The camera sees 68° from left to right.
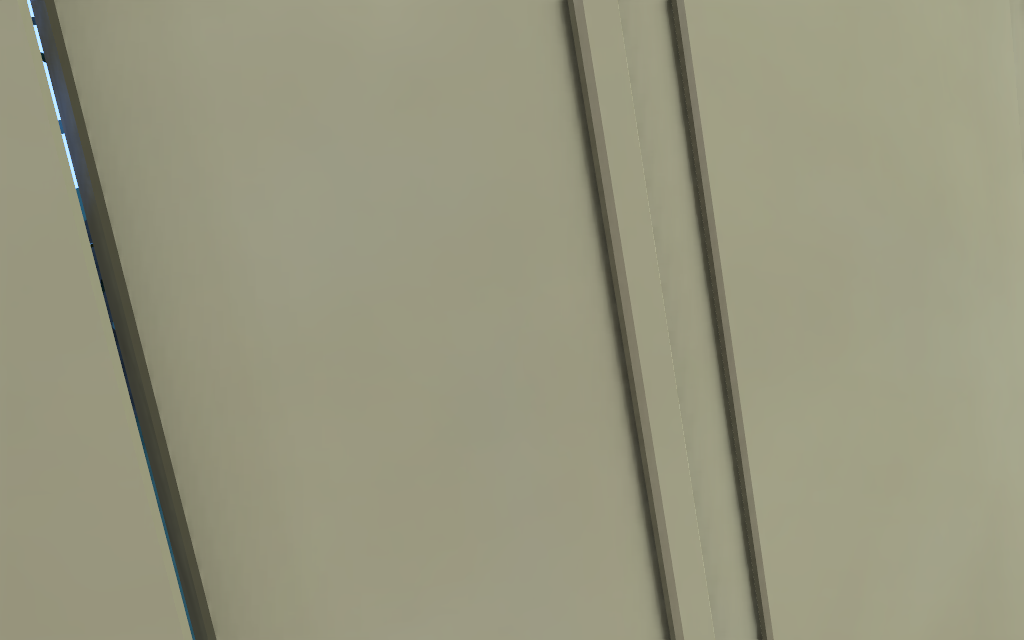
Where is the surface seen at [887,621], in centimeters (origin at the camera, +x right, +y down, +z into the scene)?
(14.6, 11.7, 29.2)

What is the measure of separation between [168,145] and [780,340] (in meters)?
0.194

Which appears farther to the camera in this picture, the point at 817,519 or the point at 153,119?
the point at 817,519

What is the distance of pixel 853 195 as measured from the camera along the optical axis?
0.899 ft

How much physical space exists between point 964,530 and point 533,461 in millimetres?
222

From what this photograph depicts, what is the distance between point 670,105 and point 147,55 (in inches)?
5.77

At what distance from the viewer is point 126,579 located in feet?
0.461

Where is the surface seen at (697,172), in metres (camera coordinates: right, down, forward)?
(0.058, -0.046, 0.237)

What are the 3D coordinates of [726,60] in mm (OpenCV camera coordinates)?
(68, -82, 238)

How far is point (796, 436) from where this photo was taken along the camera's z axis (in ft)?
0.856

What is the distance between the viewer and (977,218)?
1.047 ft

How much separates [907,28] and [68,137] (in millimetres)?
287

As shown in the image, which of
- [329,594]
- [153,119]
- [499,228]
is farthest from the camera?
[499,228]

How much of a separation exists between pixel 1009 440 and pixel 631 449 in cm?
21.8

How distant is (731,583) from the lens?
9.96 inches

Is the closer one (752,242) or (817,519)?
(752,242)

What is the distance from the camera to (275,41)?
17.0 cm

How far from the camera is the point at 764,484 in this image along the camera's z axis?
0.253m

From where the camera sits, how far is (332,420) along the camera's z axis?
0.587 feet

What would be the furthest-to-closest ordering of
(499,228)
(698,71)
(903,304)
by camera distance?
(903,304) → (698,71) → (499,228)

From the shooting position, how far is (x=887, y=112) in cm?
28.3

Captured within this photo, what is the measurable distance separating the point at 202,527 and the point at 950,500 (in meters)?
0.293
